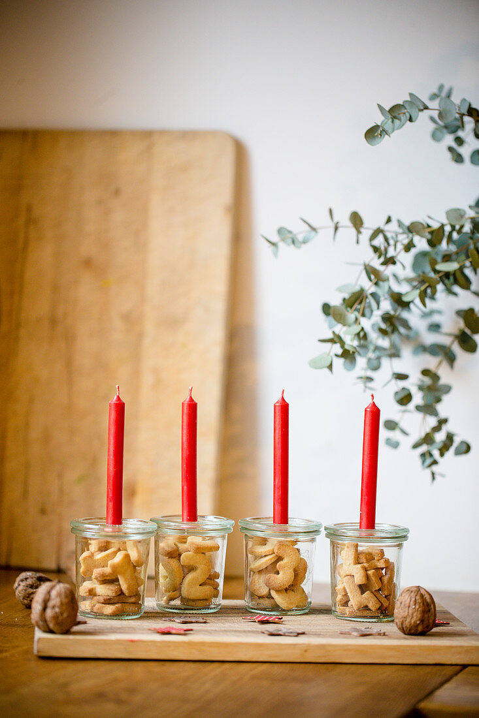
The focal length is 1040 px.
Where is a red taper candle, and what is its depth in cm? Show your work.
Pixel: (115, 461)
Opposite edges: (114, 525), (116, 384)
Size in the image = √((116 - 114)² + (525 - 384)²) = 141 px
Real size ≈ 12.2 cm
Depth = focal length · real size / size in the image = 1040 · 12.2 / 141 = 90.0 cm
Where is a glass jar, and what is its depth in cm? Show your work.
Pixel: (279, 564)
Opposite edges: (278, 613), (280, 523)
Size in the image = √((280 - 278)² + (613 - 523)²) = 90 px
Real size ≈ 7.9 cm
Depth = focal length · real size / size in the image = 1040 · 7.9 / 90 = 91.3 cm
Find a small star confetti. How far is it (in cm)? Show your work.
Pixel: (364, 631)
Opposite edges: (340, 631), (385, 632)
Size in the image = √((385 - 340)² + (632 - 631)²) = 45 px
Real size ≈ 3.8 cm
Depth = focal length · real size / size in the image = 1040 · 3.8 / 45 = 87.8 cm
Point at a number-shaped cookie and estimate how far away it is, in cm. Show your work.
Pixel: (197, 576)
Opposite edges: (193, 551), (198, 600)
Size in the image = √((198 - 193)² + (600 - 551)²) = 49 px
Real size ≈ 4.2 cm
Depth = focal length · real size / size in the image = 1040 · 4.2 / 49 = 89.1 cm
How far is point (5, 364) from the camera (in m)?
1.223
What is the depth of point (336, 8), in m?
1.230
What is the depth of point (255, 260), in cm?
122.8
